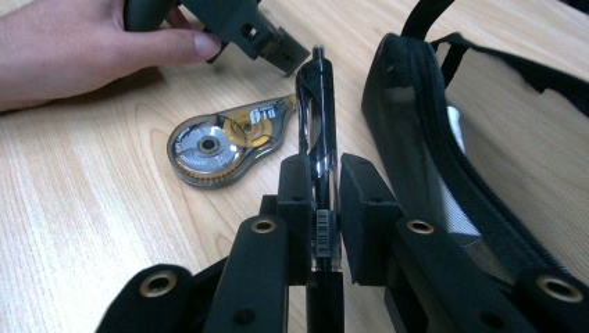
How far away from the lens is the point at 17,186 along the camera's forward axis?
0.17 metres

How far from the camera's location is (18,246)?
0.501 ft

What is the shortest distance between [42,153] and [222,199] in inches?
4.57

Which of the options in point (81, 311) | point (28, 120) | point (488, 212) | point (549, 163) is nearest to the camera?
point (488, 212)

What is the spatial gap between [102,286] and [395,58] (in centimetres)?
19.0

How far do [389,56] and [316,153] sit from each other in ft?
0.31

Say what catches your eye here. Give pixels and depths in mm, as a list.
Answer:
- correction tape dispenser (227,140): 185 mm
- black pen (317,118): 117 mm
- open black pouch (443,139): 115 mm

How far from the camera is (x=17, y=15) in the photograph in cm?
16.5

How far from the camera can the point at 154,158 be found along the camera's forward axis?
0.19 metres

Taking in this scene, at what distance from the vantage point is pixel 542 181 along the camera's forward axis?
207mm

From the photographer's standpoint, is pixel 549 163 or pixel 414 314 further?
pixel 549 163

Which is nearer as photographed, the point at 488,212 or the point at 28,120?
the point at 488,212

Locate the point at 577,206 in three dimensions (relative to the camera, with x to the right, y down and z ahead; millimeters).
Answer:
(187, 26, 198)

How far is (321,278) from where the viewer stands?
0.290 feet

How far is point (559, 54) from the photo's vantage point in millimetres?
298

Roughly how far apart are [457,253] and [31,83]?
0.22 metres

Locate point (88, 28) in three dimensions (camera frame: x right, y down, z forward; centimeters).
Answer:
(-11.7, -7.9, 17.1)

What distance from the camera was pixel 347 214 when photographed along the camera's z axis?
89 mm
